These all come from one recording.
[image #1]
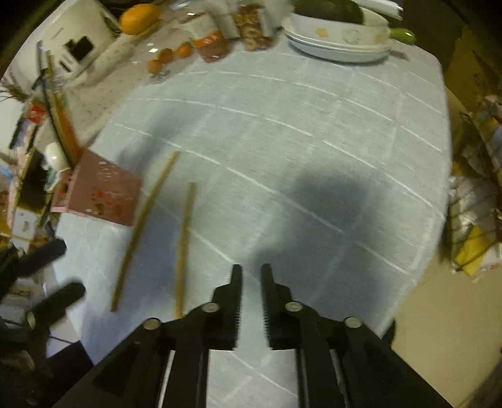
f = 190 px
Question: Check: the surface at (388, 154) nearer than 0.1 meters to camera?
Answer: no

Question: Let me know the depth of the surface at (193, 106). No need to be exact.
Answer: roughly 0.24 meters

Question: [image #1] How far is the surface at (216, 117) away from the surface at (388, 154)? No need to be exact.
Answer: roughly 0.20 meters

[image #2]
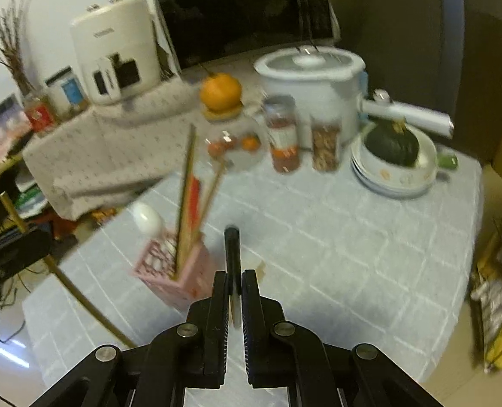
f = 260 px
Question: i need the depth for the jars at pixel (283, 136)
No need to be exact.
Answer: roughly 0.46 meters

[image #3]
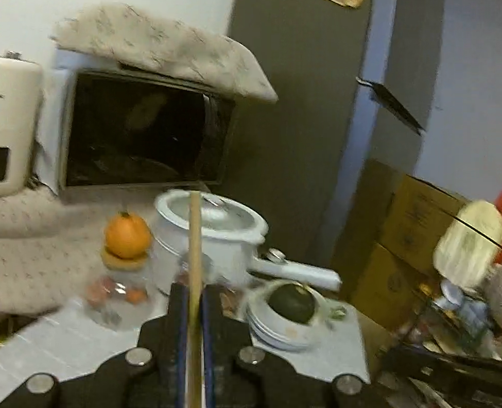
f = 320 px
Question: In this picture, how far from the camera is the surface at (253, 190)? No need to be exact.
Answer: roughly 1.04 meters

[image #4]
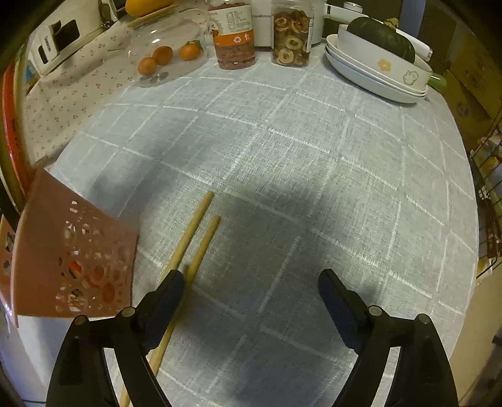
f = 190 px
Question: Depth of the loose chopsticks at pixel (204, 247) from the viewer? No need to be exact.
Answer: roughly 0.13 meters

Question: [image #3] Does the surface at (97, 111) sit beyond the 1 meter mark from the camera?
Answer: no

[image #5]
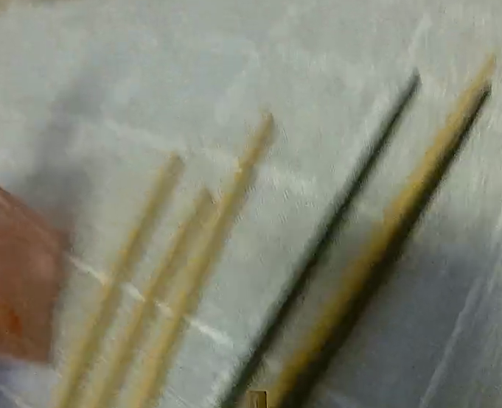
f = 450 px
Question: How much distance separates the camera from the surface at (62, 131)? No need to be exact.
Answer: roughly 0.26 meters

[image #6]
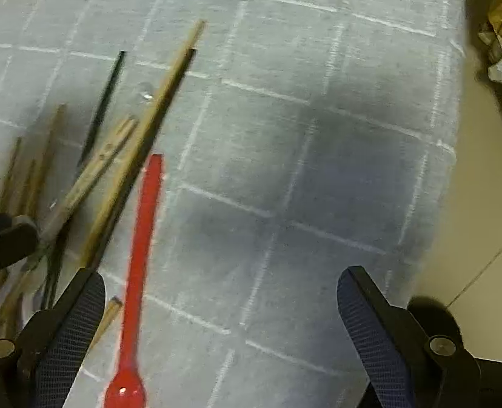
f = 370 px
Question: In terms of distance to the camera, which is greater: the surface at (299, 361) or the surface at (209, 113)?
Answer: the surface at (209, 113)

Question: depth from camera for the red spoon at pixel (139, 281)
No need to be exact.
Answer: roughly 0.22 meters

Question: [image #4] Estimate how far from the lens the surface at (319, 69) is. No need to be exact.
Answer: roughly 0.20 meters

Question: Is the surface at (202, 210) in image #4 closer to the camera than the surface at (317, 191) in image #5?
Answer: yes

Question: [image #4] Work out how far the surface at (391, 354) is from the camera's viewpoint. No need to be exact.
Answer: roughly 0.09 meters

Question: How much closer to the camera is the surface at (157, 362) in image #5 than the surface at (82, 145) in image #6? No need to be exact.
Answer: 0.07 meters

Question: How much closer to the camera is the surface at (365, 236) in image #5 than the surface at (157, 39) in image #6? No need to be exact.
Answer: 0.07 meters

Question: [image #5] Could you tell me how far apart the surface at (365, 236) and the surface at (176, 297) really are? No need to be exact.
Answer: roughly 0.08 meters

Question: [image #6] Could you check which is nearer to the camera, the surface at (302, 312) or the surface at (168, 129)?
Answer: the surface at (302, 312)

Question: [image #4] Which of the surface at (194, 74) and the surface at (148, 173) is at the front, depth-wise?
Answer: the surface at (148, 173)

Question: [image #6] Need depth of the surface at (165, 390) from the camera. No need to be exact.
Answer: roughly 0.21 meters

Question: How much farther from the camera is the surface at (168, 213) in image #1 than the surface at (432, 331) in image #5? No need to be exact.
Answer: 0.05 meters

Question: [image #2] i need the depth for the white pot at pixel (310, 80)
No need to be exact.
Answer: roughly 0.43 meters

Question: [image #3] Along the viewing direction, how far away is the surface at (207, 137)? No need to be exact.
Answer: roughly 0.78 meters

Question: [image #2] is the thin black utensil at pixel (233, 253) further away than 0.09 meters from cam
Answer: yes

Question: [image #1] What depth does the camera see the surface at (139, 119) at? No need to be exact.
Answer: roughly 0.27 meters

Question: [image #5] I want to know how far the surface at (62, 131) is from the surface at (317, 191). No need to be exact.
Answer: roughly 0.16 meters

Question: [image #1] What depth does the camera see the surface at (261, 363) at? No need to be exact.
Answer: roughly 0.14 meters

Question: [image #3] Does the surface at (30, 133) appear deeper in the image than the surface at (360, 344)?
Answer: no

